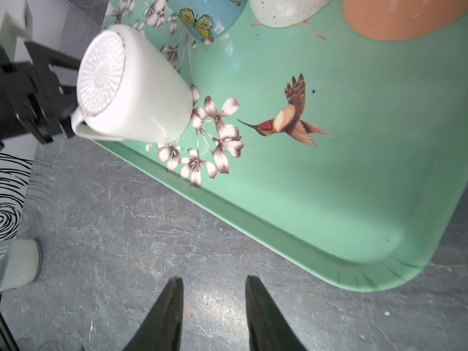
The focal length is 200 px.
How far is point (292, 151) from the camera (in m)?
0.174
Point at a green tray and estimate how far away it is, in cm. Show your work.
Location: (349, 205)
Endpoints: (299, 25), (299, 265)
Apparent size = 265 - 25 = 240 px
True size ≈ 19.6 cm
Distance from the camera = focal length · true size / apparent size = 200 · 19.6 / 240 = 16.3 cm
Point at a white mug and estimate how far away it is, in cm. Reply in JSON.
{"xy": [133, 93], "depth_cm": 16.2}
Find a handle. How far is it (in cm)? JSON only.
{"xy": [80, 128], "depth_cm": 23.3}
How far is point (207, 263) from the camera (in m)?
0.207
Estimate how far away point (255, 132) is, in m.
0.192
